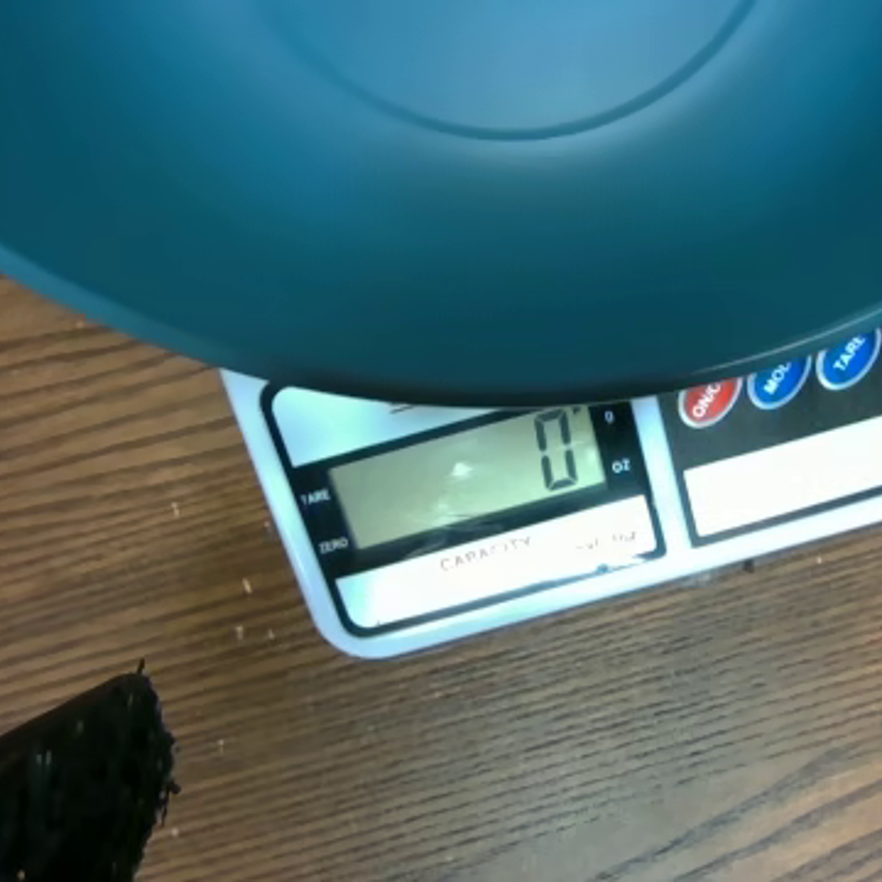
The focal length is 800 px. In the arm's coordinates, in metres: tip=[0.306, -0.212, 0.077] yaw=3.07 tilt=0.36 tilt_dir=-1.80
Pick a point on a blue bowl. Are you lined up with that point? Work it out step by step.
Blue bowl: pixel (505, 148)
Where the gripper would land: (534, 574)
Offset right in the image: about -0.007 m
Offset up in the image: about 0.082 m
Image right, in the arm's axes = (cos(yaw), sin(yaw)) = (cos(3.07), sin(3.07)) = (-0.997, 0.072)
Image up, in the arm's axes = (-sin(yaw), cos(yaw)) = (-0.072, -0.997)
Move = offset right * image right + offset up * image up = -0.007 * (-0.997, 0.072) + 0.082 * (-0.072, -0.997) = (0.001, -0.082) m
New position = tip + move = (0.306, -0.212) + (0.001, -0.082) = (0.307, -0.294) m
Distance to move = sqrt(0.001^2 + (-0.082)^2) = 0.082 m
Lined up (within 0.02 m)? 0.082 >= 0.02, so no
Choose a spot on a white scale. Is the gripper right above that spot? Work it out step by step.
White scale: pixel (848, 454)
Where the gripper would land: (534, 574)
Offset right in the image: about 0.063 m
Offset up in the image: about 0.026 m
Image right, in the arm's axes = (cos(yaw), sin(yaw)) = (cos(3.07), sin(3.07)) = (-0.997, 0.072)
Image up, in the arm's axes = (-sin(yaw), cos(yaw)) = (-0.072, -0.997)
Move = offset right * image right + offset up * image up = 0.063 * (-0.997, 0.072) + 0.026 * (-0.072, -0.997) = (-0.065, -0.021) m
New position = tip + move = (0.306, -0.212) + (-0.065, -0.021) = (0.241, -0.233) m
Distance to move = sqrt((-0.065)^2 + (-0.021)^2) = 0.068 m
Lined up (within 0.02 m)? 0.068 >= 0.02, so no
